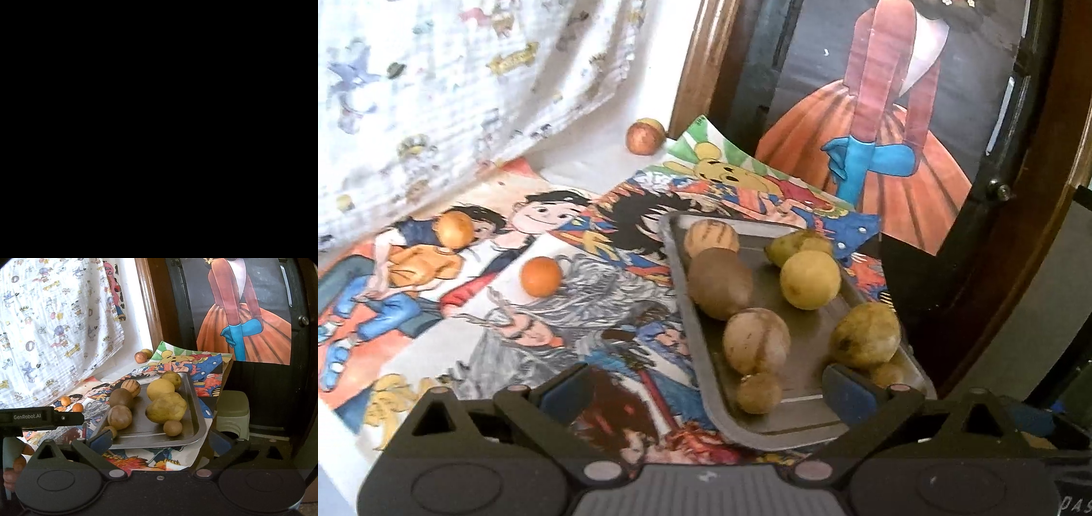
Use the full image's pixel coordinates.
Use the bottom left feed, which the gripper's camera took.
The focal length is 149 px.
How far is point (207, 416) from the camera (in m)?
0.263
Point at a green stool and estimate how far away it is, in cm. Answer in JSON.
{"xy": [232, 409], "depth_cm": 68.8}
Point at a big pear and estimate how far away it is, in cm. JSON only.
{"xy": [167, 408], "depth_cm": 24.3}
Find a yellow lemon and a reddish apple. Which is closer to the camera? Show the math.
Yellow lemon: at (160, 387), depth ≈ 31.8 cm
Reddish apple: at (140, 357), depth ≈ 71.5 cm
Comparison: 31.8 < 71.5
Closer to the camera: yellow lemon
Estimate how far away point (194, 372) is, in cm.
44.1
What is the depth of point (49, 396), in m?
0.413
